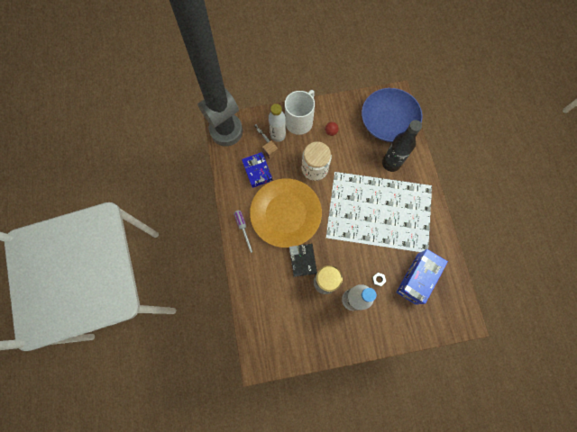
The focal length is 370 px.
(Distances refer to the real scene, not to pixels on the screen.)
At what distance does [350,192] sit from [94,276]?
0.934 meters

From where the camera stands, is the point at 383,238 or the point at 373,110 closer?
the point at 383,238

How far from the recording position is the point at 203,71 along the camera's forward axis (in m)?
0.820

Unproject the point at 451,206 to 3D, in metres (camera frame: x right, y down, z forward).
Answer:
(0.809, -0.047, 1.839)

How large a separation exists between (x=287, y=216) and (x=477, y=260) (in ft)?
3.761

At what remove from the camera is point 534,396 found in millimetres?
1608

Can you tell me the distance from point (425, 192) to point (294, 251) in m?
0.439

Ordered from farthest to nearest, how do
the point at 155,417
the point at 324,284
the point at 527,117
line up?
the point at 527,117, the point at 155,417, the point at 324,284

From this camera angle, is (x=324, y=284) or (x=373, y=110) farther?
(x=373, y=110)

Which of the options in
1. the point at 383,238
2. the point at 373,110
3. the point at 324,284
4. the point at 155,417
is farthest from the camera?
the point at 155,417

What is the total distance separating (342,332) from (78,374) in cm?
130.9

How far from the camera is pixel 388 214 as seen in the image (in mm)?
1101

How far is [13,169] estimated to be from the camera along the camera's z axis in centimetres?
190.9

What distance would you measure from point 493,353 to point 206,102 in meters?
1.609

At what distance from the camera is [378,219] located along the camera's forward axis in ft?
3.600

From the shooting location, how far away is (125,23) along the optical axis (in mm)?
2147

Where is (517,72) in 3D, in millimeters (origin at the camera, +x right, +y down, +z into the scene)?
(1266, -794, 2041)

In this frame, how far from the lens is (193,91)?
6.643ft

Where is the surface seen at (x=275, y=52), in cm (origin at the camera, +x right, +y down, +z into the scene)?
(-7.4, -92.3, 208.7)

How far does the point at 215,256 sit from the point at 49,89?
133.8 centimetres

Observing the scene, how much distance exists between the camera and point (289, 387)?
1.625 metres

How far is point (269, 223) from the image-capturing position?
3.583ft
